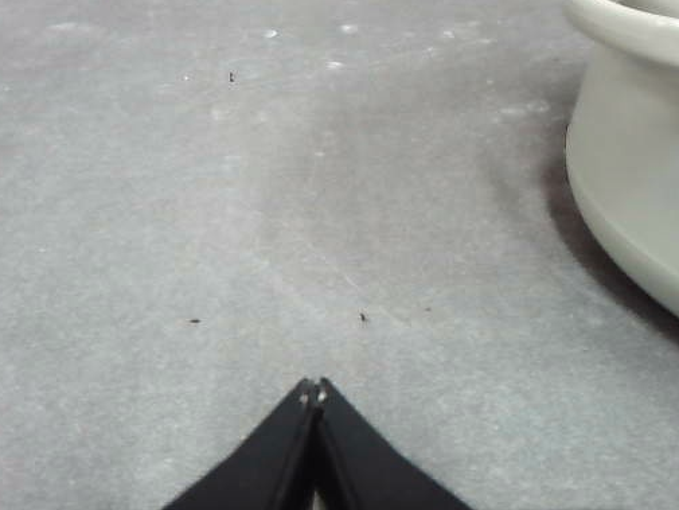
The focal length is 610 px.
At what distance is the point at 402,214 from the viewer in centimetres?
31.6

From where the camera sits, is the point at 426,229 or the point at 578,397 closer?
the point at 578,397

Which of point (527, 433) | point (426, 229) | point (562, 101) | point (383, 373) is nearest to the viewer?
point (527, 433)

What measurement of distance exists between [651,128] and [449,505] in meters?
0.18

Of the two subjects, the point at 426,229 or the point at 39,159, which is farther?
the point at 39,159

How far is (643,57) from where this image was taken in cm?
18.2

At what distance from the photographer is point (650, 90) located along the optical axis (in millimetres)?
213

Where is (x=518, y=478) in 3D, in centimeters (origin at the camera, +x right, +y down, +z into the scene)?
(5.9, 7.4, 20.4)

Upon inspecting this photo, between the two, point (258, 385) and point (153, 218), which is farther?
point (153, 218)

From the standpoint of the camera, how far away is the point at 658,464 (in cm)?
20.7

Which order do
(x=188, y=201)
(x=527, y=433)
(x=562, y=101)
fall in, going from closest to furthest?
(x=527, y=433)
(x=188, y=201)
(x=562, y=101)

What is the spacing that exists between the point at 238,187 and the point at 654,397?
0.732 feet

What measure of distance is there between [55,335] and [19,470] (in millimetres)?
64

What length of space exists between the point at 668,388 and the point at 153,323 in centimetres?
20.5

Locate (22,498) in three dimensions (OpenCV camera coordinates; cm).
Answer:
(-10.7, 8.2, 19.9)

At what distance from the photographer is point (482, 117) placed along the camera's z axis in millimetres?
392

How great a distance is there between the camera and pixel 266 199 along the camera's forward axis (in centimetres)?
33.0

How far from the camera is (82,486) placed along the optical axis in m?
0.20

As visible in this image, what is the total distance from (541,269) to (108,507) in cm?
20.3

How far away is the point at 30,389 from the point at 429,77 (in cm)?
32.7

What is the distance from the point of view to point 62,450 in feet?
0.70

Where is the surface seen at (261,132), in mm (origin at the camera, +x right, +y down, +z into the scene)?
(-49, -77, 386)

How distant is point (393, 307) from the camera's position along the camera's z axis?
265 mm
